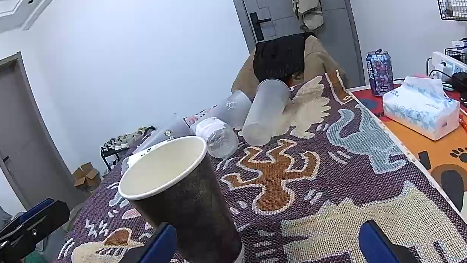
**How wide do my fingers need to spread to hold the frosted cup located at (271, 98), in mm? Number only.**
63

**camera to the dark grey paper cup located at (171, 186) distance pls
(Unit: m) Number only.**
0.152

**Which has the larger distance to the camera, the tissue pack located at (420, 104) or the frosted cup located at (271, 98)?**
frosted cup

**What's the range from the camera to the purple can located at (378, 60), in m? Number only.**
0.477

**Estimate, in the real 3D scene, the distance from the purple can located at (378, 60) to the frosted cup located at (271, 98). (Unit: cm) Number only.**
27.9

